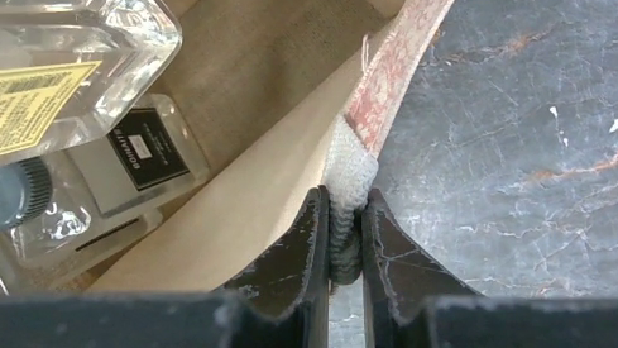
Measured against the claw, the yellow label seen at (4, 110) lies left.
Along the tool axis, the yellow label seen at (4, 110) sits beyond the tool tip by 1.0 in.
